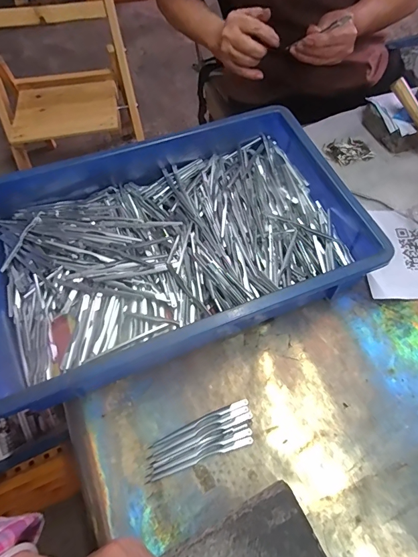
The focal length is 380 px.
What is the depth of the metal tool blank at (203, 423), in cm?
39.6
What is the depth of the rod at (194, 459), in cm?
37.9
